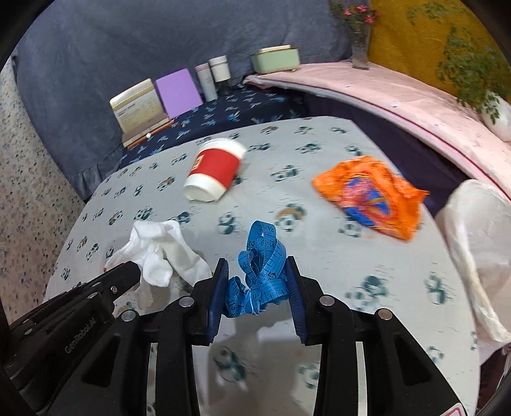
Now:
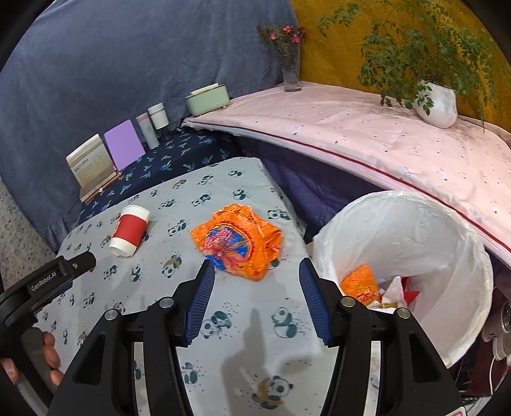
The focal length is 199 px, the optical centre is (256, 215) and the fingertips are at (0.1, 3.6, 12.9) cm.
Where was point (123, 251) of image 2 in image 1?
[207, 192]
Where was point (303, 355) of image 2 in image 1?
[453, 323]
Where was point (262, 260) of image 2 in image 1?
[408, 221]
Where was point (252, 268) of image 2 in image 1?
[400, 228]
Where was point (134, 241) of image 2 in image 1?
[225, 182]
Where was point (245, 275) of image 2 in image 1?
[395, 234]
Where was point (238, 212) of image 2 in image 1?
[374, 166]
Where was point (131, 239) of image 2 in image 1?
[221, 178]
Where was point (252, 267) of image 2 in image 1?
[398, 226]
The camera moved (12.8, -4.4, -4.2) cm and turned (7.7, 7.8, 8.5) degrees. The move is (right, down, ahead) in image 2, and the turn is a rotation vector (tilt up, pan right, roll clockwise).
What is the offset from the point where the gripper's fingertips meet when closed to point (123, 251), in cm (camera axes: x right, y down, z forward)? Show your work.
In image 1: (207, 192)
Lens distortion: too large to triangulate
Estimated depth ≈ 26.8 cm
Right of the camera ≈ -21.9 cm
Down from the camera ≈ 5.8 cm
From the fingertips = (right, down, depth) - fingertips = (-21.9, 5.8, 26.8) - (0.1, 3.6, 12.9) = (-22.0, 2.2, 13.9) cm
Between the fingers? no
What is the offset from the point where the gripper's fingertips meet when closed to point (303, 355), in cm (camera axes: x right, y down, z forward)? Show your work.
In image 1: (453, 323)
Lens distortion: too large to triangulate
Estimated depth ≈ 14.1 cm
Right of the camera ≈ 4.2 cm
Down from the camera ≈ 12.5 cm
From the fingertips = (right, down, depth) - fingertips = (4.2, 12.5, 14.1) - (0.1, 3.6, 12.9) = (4.1, 8.9, 1.2) cm
Between the fingers? no
